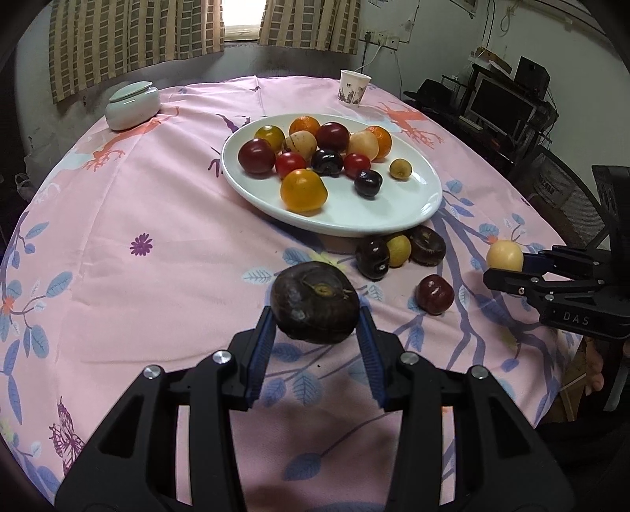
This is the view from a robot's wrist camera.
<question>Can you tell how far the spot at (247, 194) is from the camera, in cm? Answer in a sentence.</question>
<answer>The spot at (247, 194) lies at roughly 18.7cm from the camera.</answer>
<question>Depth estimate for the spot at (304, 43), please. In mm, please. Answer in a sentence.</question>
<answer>Measured from the camera, the spot at (304, 43) is 752mm away.</answer>
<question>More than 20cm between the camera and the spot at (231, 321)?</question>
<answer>no</answer>
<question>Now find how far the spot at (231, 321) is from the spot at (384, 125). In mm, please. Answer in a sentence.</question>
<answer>From the spot at (384, 125) to the spot at (231, 321) it is 442mm.</answer>
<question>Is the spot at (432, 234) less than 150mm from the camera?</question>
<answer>no</answer>
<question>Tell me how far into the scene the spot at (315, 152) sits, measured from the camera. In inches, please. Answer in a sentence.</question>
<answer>Seen from the camera, the spot at (315, 152) lies at a depth of 10.2in.</answer>
